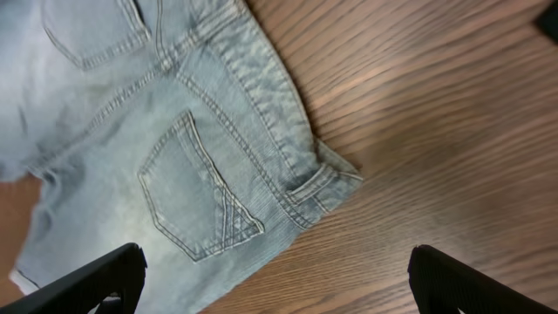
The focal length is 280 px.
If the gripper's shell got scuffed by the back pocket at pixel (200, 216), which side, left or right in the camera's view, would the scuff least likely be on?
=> Right
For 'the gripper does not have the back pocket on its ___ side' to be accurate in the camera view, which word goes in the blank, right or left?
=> Right
